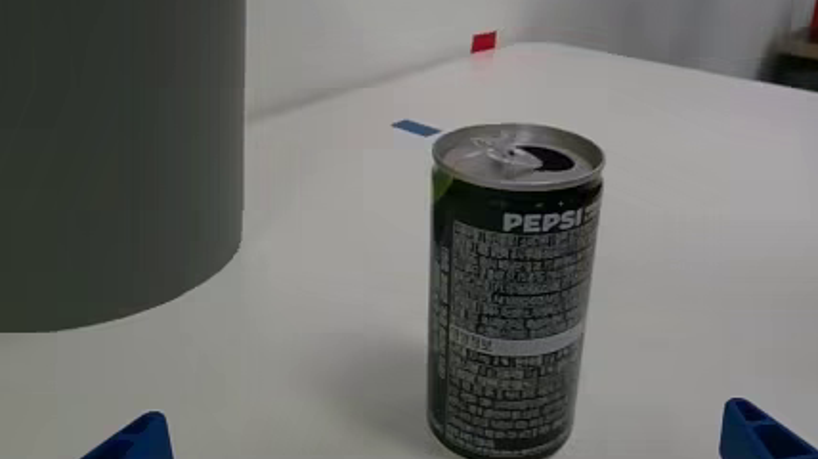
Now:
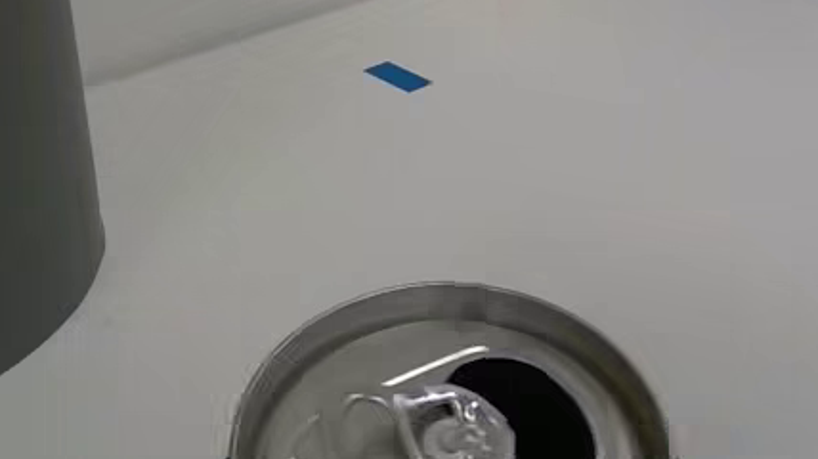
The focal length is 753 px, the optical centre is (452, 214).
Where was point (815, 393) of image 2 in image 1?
[721, 276]
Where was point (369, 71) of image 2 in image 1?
[395, 125]
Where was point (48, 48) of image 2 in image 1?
[243, 76]
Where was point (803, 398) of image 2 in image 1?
[714, 279]
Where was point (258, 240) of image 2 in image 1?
[346, 217]
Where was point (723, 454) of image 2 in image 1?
[667, 303]
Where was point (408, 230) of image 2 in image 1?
hidden
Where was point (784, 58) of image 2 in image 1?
[695, 110]
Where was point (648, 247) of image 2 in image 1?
[609, 213]
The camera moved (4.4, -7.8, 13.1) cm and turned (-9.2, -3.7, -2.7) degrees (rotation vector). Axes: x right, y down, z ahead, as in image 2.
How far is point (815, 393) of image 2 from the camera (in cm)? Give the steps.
Match in image 1: (721, 276)
Lens distortion: small
With the camera's turn undone = (721, 276) rotated by (9.2, 3.7, 2.7) degrees = (776, 169)
Disparity in y = 169 - 393 = -224 px
Pixels from centre = 169 - 214 = -45 px
Depth = (focal length * move down - pixels from centre * move ahead) / disparity = (753 * (-7.8) - (-45) * 13.1) / (-224) = (-5873.4 - (-589.5)) / (-224) = -5283.9 / (-224) = 23.6 cm
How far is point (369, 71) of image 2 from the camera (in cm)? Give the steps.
Match in image 1: (395, 125)
Lens distortion: small
With the camera's turn undone = (395, 125) rotated by (9.2, 3.7, 2.7) degrees = (450, -2)
Disparity in x = 450 - 369 = 81 px
Pixels from centre = 450 - 452 = -2 px
Depth = (focal length * move right - pixels from centre * move ahead) / disparity = (753 * 4.4 - (-2) * 13.1) / 81 = (3313.2 - (-26.2)) / 81 = 3339.4 / 81 = 41.2 cm
